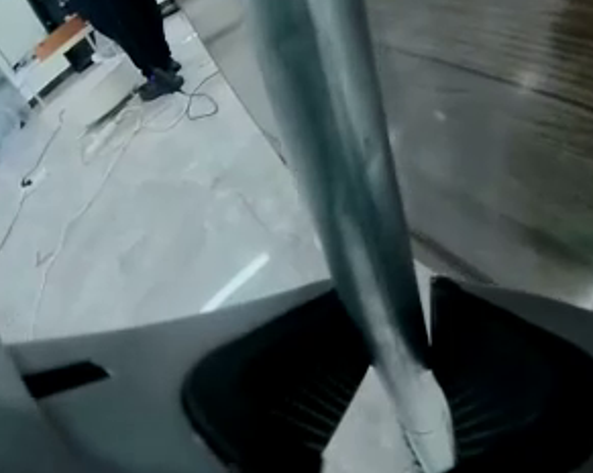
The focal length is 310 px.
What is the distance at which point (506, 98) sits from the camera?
0.309ft

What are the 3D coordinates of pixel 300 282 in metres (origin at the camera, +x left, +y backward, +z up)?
(-0.007, -0.645, -0.090)

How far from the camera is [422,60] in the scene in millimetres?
116

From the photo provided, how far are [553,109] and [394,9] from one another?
0.082 m

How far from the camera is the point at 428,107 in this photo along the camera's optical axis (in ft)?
0.458

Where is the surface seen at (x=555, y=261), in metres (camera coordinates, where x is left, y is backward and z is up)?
(-0.160, -0.158, -0.029)

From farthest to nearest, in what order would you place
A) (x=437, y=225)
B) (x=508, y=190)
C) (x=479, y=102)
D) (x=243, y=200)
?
(x=243, y=200) > (x=437, y=225) > (x=508, y=190) > (x=479, y=102)

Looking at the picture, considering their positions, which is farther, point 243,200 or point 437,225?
point 243,200

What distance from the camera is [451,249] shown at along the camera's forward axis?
278mm

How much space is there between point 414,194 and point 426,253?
12.7cm

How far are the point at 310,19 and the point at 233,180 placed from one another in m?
0.851

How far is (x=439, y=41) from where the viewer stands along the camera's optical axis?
0.099 meters

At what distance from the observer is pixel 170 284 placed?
0.806 m

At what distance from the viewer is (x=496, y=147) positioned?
0.122m

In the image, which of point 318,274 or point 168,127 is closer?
point 318,274

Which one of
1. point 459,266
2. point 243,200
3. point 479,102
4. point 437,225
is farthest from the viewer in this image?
point 243,200

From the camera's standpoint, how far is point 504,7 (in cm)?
6.3

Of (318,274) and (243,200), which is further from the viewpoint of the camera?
(243,200)

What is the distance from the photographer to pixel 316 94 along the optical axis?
0.220 feet

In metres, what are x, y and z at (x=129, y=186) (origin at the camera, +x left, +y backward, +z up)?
(0.607, -1.124, 0.146)

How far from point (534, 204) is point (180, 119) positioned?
1.319m

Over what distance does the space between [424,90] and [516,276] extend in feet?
0.592

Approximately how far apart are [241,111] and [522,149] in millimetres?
1070
